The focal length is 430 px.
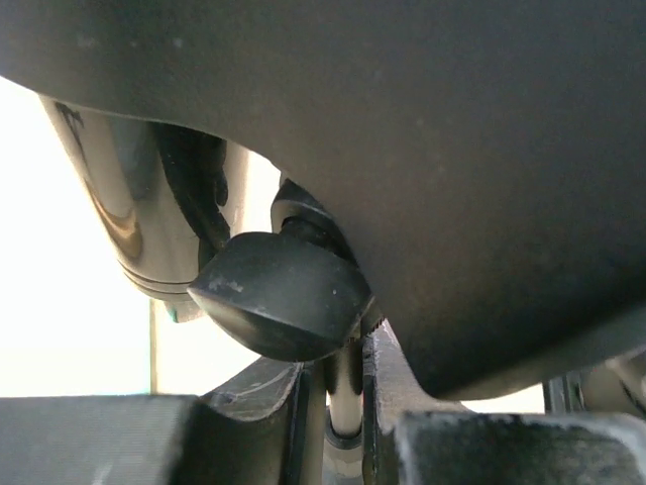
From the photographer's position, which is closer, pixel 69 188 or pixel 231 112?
pixel 231 112

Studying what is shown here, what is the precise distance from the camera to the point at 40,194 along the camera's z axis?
41.4 cm

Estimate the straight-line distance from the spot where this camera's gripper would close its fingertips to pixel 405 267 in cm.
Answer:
9.2

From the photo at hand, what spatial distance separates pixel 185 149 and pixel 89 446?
59 mm

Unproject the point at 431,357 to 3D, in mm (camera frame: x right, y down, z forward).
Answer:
(16, 17, 61)

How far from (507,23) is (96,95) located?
0.059 meters

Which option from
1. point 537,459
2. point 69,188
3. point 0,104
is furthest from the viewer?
point 0,104

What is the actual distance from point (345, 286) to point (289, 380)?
26 mm

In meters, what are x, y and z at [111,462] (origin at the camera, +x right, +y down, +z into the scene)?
(-0.015, 0.015, 0.032)

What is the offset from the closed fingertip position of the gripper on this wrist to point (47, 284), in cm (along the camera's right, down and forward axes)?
(-22.6, 0.8, 22.0)

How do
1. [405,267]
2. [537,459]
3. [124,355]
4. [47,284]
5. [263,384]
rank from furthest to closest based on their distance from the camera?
[47,284] → [124,355] → [263,384] → [405,267] → [537,459]

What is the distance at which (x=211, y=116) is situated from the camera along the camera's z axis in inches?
2.53

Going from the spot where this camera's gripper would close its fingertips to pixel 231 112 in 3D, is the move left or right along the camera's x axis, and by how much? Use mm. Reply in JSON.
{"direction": "left", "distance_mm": 21}

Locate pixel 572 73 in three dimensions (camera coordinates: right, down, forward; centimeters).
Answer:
(2.4, -1.6, 3.9)

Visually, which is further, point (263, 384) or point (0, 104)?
point (0, 104)

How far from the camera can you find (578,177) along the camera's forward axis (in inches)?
1.65

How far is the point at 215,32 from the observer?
56 mm

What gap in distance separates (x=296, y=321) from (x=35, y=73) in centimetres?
5.4

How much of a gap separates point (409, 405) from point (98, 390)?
0.316 metres

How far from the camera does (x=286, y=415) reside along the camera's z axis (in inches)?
2.65

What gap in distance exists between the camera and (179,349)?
1.109 ft

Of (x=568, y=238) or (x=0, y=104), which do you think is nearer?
(x=568, y=238)

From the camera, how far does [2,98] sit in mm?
478

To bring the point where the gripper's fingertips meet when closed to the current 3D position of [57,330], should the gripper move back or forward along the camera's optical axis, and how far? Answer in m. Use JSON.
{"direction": "forward", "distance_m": 0.199}

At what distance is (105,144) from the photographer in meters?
0.079

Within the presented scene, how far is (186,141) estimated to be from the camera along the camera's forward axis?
8.1 cm

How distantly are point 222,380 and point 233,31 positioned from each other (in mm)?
305
